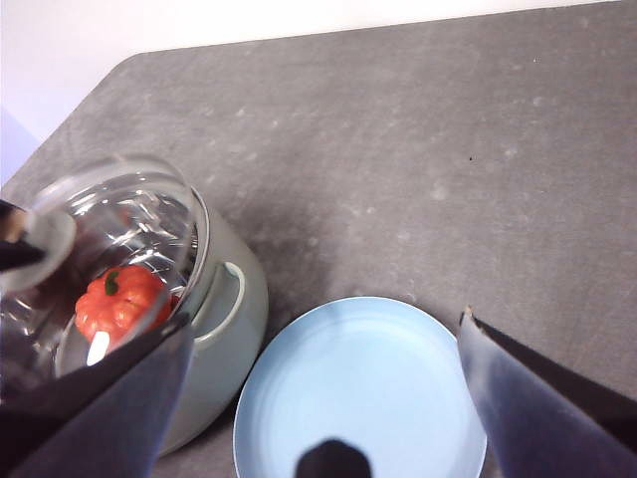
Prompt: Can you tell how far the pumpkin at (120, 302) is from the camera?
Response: 15.1 inches

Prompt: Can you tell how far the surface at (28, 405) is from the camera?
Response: 2.5 inches

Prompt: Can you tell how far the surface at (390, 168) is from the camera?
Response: 20.7 inches

